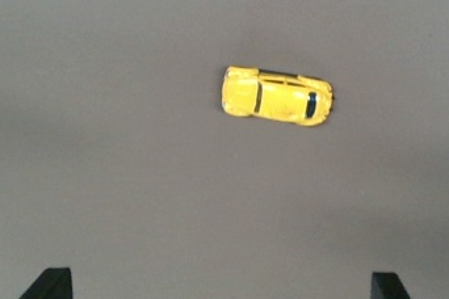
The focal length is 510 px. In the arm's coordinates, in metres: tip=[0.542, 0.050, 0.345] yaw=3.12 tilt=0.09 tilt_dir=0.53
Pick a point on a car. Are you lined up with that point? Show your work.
Car: at (277, 96)
Where the gripper would land: (269, 107)
Offset right in the image ≈ 0.008 m
Offset up in the image ≈ 0.011 m
Image right, in the arm's axes = (cos(yaw), sin(yaw)) = (cos(3.12), sin(3.12)) = (-1.000, 0.022)
Image up, in the arm's axes = (-sin(yaw), cos(yaw)) = (-0.022, -1.000)
Move = offset right × image right + offset up × image up = 0.008 × (-1.000, 0.022) + 0.011 × (-0.022, -1.000) = (-0.008, -0.011) m
Target = tip + move = (0.542, 0.050) + (-0.008, -0.011) = (0.534, 0.039) m
Distance to move = √((-0.008)² + (-0.011)²) = 0.014 m
Lined up (within 0.02 m)? 0.014 < 0.02, so yes
